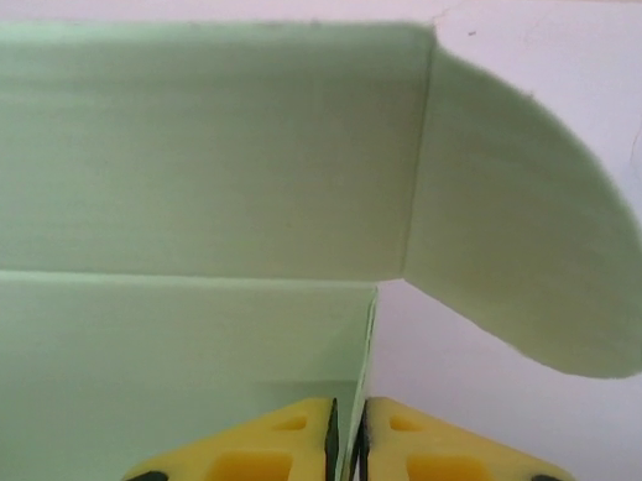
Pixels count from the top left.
(1) Estimate depth: point (308,372).
[A] 5.5 inches
[B] 10.7 inches
Solution: [A]
(2) Estimate depth: point (625,403).
[A] 7.7 inches
[B] 34.5 inches
[C] 16.2 inches
Solution: [A]
(3) Estimate depth: point (607,83).
[A] 7.5 inches
[B] 4.5 inches
[C] 2.7 inches
[D] 12.6 inches
Solution: [D]
(4) Estimate depth: point (543,477).
[A] 1.5 inches
[B] 2.4 inches
Solution: [B]
(5) Estimate depth: point (438,335).
[A] 8.6 inches
[B] 4.8 inches
Solution: [A]
